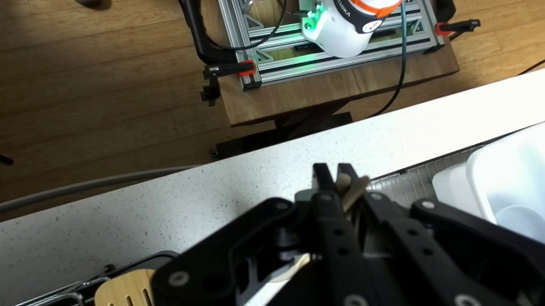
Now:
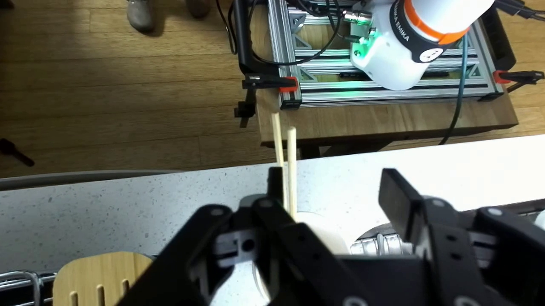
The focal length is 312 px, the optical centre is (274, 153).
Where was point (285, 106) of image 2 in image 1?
[246, 88]
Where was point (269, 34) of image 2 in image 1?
[221, 17]
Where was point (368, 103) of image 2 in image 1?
[324, 72]
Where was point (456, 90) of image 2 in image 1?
[401, 49]
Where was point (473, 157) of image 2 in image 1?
[411, 119]
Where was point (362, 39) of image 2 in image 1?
[310, 13]
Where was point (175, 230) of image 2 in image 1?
[169, 225]
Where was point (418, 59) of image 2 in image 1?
[361, 31]
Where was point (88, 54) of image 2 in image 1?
[37, 39]
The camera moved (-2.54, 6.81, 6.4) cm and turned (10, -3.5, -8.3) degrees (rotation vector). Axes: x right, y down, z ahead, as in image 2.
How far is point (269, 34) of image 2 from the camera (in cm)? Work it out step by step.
In image 1: (221, 17)
Lens distortion: small
Without the rotation = (221, 17) rotated by (-10, 3.5, 8.3) degrees = (258, 74)
Disparity in y = 74 − 34 = 40 px
Pixels from centre = 74 − 153 = -79 px
Depth = (focal length × move down − pixels from centre × move ahead) / disparity = (312 × 6.81 − (-79) × 6.4) / 40 = (2124.72 − (-505.6)) / 40 = 2630.32 / 40 = 65.8 cm
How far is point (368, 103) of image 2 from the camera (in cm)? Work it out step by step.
In image 1: (324, 72)
Lens distortion: small
Without the rotation = (324, 72) rotated by (-10, 3.5, 8.3) degrees = (349, 137)
Disparity in y = 137 − 103 = 34 px
Pixels from centre = 137 − 153 = -16 px
Depth = (focal length × move down − pixels from centre × move ahead) / disparity = (312 × 6.81 − (-16) × 6.4) / 34 = (2124.72 − (-102.4)) / 34 = 2227.12 / 34 = 65.5 cm
